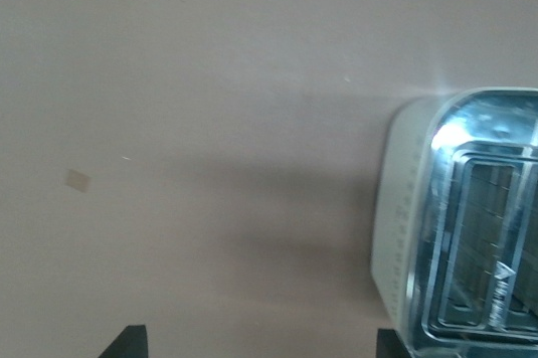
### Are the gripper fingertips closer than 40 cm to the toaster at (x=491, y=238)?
yes

